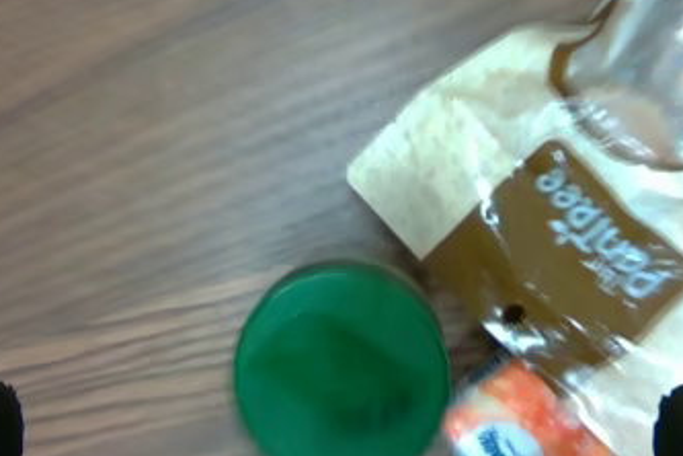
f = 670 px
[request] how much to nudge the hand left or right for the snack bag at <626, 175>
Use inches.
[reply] Right: 4 inches
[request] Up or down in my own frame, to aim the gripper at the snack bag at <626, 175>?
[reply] Down
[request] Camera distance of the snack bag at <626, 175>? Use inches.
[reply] 9 inches
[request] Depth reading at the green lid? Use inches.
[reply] 8 inches
